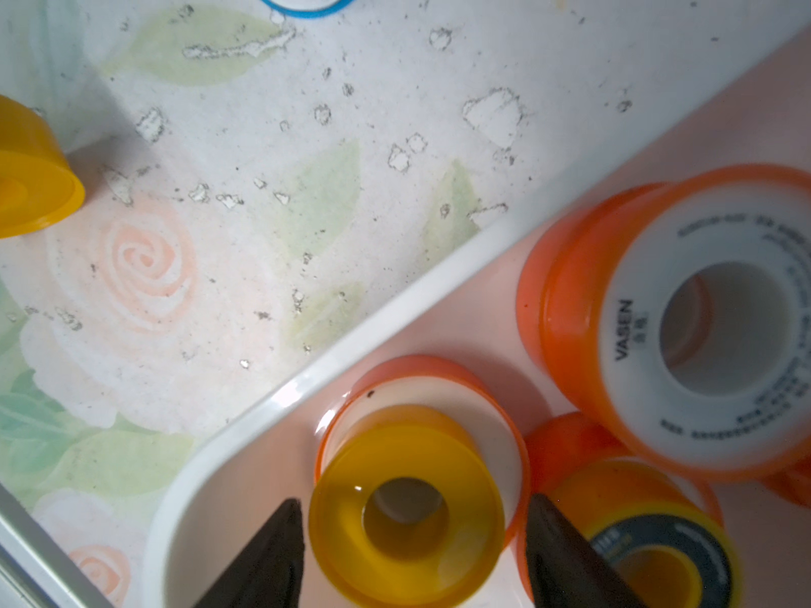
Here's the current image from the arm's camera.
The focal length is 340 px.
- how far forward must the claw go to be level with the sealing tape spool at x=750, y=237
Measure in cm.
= 1.3
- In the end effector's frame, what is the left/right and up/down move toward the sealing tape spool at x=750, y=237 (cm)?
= right: 7.6, up: 6.8
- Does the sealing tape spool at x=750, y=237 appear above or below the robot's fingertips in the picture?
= above
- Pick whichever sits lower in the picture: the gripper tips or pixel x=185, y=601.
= pixel x=185, y=601
